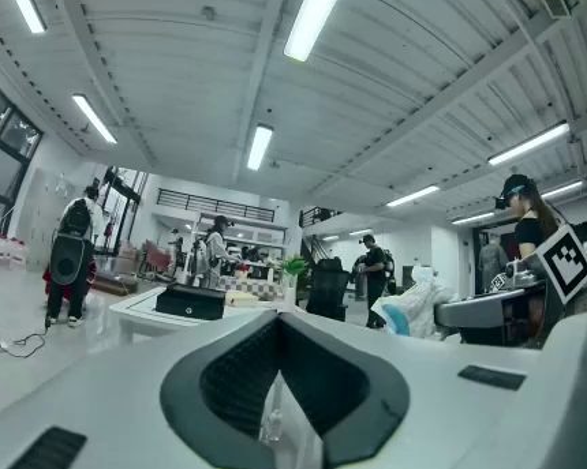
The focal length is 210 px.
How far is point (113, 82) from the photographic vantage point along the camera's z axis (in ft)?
5.539

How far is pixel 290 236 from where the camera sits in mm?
4720

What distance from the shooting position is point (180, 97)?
2101 millimetres

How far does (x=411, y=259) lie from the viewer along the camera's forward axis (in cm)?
545.7

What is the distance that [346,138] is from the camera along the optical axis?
2829mm

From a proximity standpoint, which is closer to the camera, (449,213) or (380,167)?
(380,167)

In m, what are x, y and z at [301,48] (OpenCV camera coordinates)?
(0.071, -1.372, 1.162)

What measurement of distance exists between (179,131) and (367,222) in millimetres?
5020

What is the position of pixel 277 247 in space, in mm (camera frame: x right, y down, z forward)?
(-341, 288, 4499)

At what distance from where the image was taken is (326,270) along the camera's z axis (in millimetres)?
2620

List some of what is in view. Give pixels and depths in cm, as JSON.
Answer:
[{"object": "box", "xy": [190, 303], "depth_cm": 67.2}]

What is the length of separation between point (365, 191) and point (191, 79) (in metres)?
4.074

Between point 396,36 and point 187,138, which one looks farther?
point 187,138

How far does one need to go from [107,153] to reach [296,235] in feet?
16.276

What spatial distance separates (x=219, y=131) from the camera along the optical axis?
2.856 meters

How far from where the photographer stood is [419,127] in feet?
6.992

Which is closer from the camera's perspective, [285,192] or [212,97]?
[212,97]

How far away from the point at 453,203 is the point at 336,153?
12.914 ft
